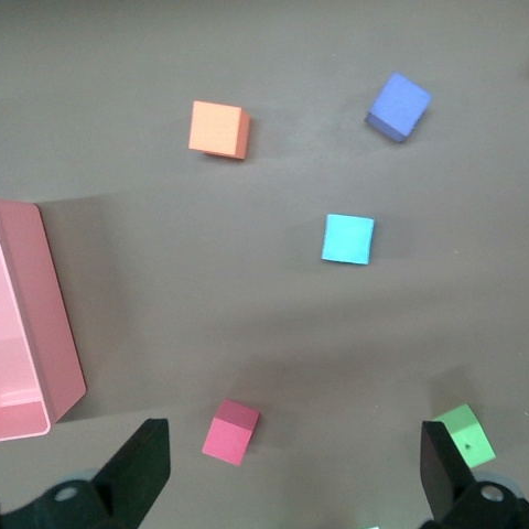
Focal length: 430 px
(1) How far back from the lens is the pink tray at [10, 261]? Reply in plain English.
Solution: The pink tray at [10, 261] lies at roughly 53.3 cm from the camera.
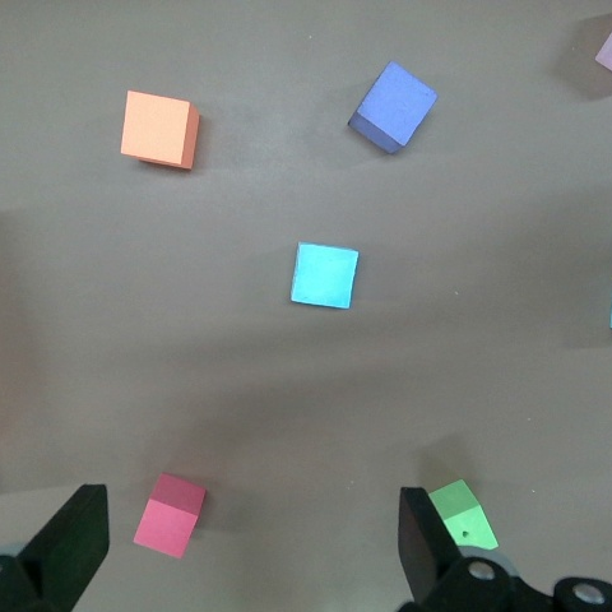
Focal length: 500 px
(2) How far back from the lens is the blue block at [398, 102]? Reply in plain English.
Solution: The blue block at [398, 102] lies at roughly 47.5 cm from the camera.
